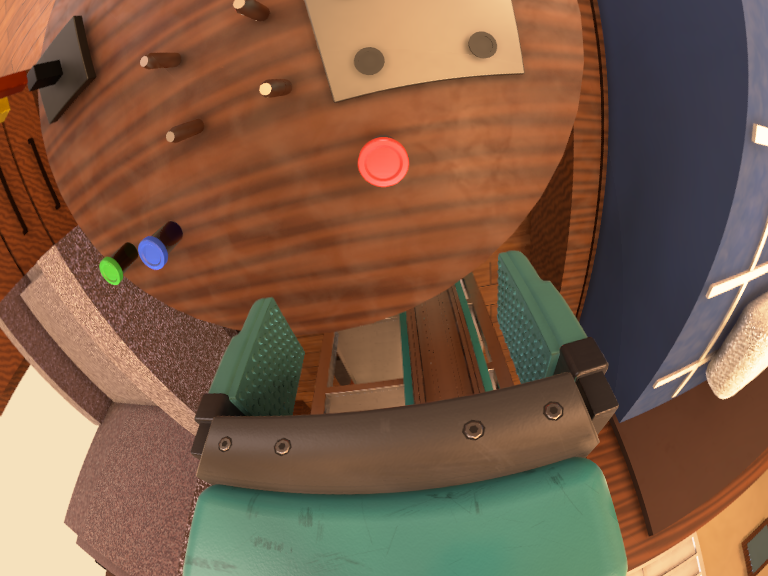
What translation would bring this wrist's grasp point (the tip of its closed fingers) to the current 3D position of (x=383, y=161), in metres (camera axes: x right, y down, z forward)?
(-0.003, -0.109, 0.096)

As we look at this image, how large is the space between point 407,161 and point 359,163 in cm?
3.8

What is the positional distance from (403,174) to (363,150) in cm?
3.7

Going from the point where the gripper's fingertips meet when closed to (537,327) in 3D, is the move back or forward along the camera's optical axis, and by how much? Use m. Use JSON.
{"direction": "back", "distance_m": 0.049}

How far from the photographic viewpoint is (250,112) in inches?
9.44

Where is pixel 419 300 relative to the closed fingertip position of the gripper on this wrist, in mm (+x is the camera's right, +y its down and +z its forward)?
(43, 7, 256)

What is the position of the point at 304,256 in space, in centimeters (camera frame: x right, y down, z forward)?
(-9.2, -3.7, 34.4)

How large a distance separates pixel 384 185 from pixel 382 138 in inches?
1.54

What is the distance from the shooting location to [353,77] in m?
0.22

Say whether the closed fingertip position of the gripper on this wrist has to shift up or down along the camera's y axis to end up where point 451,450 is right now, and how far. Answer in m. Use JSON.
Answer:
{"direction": "down", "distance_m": 0.023}

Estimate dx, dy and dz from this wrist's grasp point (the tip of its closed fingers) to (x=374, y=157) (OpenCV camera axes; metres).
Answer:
(-0.010, -0.112, 0.094)

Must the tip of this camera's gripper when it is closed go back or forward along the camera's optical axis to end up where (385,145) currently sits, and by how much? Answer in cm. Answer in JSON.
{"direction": "forward", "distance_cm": 8.6}

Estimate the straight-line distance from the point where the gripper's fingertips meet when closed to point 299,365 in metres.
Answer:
0.05

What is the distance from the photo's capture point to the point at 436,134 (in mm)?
260

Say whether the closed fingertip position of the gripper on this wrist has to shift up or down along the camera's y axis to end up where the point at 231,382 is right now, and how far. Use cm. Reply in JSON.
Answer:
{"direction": "down", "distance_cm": 2.2}

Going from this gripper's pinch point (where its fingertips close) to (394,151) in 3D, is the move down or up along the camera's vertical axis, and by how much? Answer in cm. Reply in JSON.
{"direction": "up", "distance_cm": 11.6}

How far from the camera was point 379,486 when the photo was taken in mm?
51

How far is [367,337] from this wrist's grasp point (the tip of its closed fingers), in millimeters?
906

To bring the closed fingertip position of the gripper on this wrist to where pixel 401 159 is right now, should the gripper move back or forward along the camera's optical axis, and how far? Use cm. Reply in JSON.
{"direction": "forward", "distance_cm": 9.4}

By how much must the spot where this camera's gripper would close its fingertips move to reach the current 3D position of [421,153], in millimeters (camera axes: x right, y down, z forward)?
(34, -139, 142)
